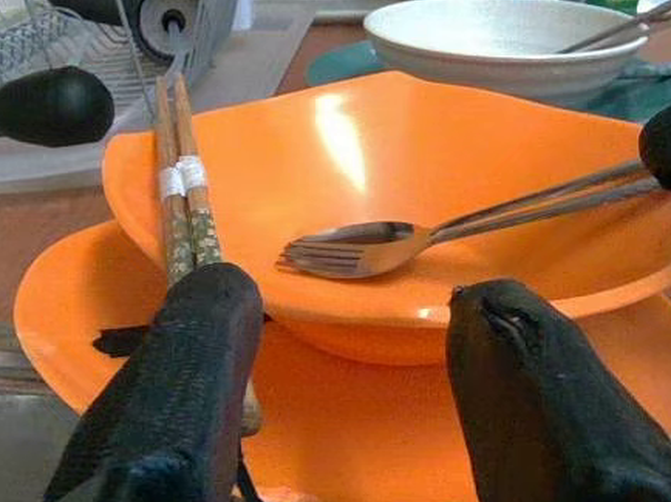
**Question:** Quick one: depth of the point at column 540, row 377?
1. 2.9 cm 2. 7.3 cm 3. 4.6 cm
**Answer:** 2.

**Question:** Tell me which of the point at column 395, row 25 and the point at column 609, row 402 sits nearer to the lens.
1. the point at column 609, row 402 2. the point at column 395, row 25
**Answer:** 1.

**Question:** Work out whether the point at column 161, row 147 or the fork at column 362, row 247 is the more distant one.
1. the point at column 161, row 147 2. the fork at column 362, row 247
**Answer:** 2.

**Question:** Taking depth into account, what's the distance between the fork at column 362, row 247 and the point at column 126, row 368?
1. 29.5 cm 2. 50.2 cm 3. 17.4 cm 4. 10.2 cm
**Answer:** 3.

